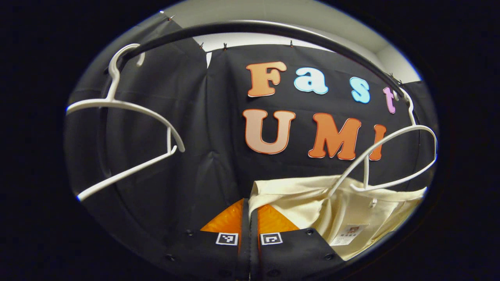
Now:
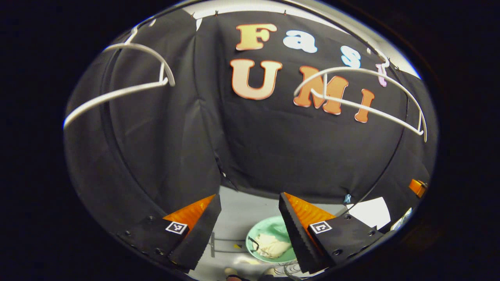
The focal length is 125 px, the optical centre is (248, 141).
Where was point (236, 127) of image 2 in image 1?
[248, 182]
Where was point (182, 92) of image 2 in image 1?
[195, 142]
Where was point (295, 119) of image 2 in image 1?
[311, 172]
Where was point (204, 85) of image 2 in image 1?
[215, 135]
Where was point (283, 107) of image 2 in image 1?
[297, 160]
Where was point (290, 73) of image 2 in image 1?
[303, 123]
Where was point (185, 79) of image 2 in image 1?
[198, 128]
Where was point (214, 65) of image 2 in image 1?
[227, 114]
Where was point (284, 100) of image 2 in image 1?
[299, 153]
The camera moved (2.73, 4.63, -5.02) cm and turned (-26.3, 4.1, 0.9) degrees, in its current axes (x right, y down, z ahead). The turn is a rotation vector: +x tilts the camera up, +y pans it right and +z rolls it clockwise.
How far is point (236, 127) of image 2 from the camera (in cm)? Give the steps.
In image 1: (248, 182)
Lens distortion: too large to triangulate
Depth ~ 87.1 cm
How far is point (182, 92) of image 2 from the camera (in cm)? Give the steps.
In image 1: (195, 142)
Lens distortion: too large to triangulate
Depth ~ 64.7 cm
